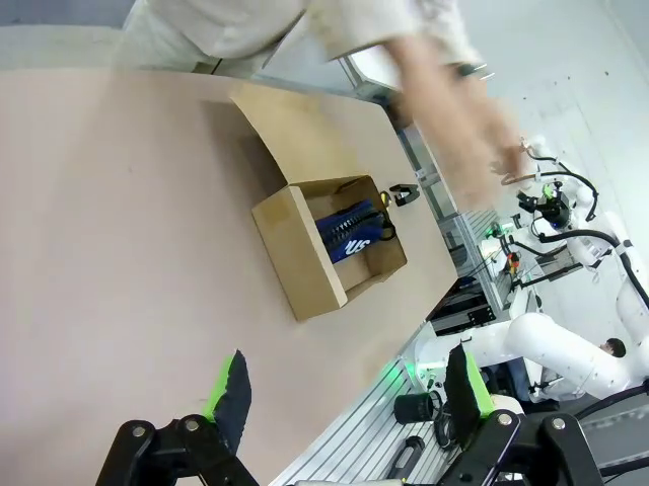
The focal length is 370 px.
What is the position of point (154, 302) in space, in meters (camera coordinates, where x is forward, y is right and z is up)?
(0.383, -0.193, -0.061)

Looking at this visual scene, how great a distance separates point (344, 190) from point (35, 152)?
0.534 metres

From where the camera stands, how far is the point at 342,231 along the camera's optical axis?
0.540 m

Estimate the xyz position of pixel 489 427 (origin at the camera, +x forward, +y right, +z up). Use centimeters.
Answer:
(9.5, 5.0, -5.4)

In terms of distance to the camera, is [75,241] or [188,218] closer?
[75,241]

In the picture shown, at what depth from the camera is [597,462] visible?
1.994m

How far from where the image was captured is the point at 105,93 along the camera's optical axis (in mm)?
406

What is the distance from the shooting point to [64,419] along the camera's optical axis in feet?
0.858

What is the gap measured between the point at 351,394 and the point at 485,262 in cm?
154.4

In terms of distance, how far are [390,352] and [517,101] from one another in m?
2.959

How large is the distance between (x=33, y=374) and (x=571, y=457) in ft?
1.292

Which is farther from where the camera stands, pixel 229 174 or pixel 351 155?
pixel 351 155

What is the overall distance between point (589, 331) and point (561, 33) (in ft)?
9.087

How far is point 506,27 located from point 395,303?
306.3cm

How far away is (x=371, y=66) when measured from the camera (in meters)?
1.177

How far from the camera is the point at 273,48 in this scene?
2.206 feet

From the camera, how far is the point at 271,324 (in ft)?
1.635

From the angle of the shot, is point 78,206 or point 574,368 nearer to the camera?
point 78,206

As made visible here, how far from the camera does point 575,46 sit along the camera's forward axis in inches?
88.92

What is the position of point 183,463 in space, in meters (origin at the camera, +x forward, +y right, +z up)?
(0.098, -0.045, -0.069)

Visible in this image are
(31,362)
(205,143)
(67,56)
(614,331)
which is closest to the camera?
(31,362)

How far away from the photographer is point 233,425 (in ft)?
0.407

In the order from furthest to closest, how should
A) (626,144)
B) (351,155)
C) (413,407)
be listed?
(626,144) > (413,407) > (351,155)
